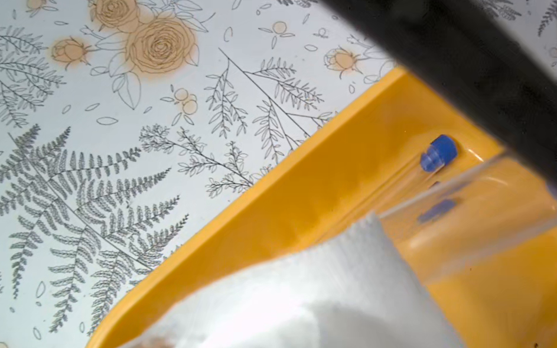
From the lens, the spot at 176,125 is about 0.281 m away.
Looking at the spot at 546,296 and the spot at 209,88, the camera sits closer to the spot at 546,296.
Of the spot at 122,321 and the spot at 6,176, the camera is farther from the spot at 6,176.
